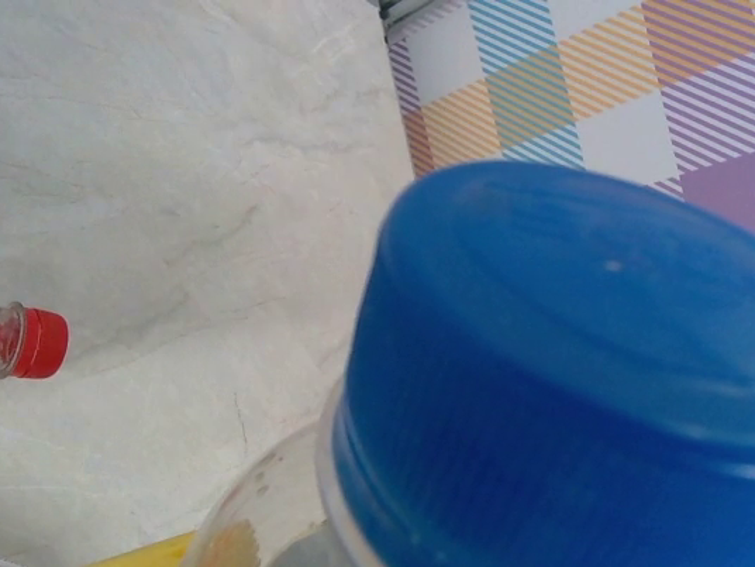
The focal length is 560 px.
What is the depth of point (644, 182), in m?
0.566
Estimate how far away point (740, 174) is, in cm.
52.3
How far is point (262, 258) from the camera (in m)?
0.400
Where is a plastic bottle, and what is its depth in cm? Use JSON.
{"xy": [26, 339], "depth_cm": 22.2}
